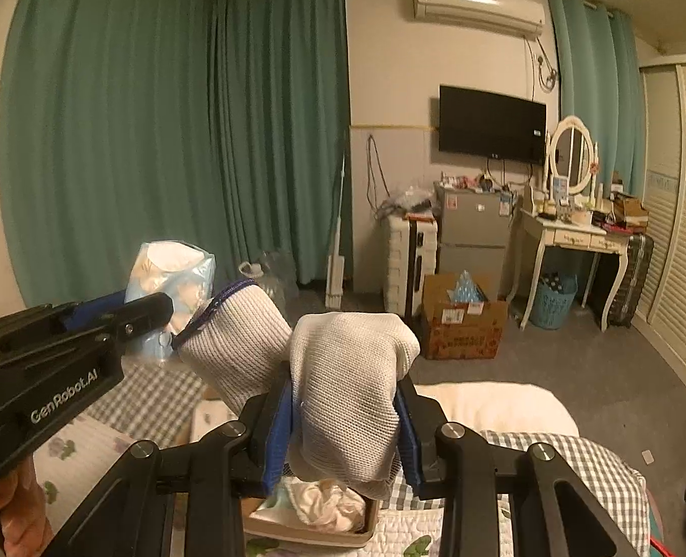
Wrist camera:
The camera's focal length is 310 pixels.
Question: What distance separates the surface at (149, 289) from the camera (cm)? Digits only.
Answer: 13.1

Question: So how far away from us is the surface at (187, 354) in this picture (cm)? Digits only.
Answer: 11.5

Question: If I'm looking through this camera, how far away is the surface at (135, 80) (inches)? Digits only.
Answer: 40.8

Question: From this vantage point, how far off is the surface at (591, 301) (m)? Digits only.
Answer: 1.828

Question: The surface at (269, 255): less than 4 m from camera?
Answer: Yep.

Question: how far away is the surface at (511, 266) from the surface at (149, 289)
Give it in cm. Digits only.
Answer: 216.3

